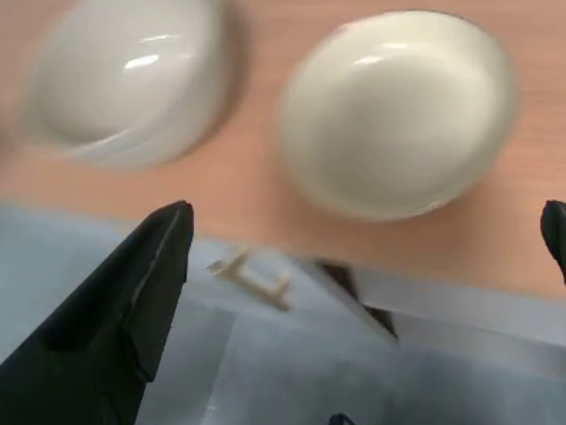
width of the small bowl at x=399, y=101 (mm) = 154
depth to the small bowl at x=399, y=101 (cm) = 34
